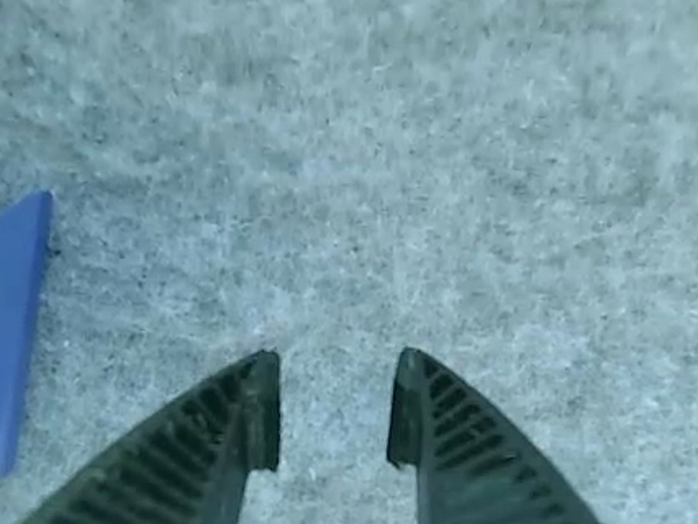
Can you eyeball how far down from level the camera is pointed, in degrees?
around 86 degrees
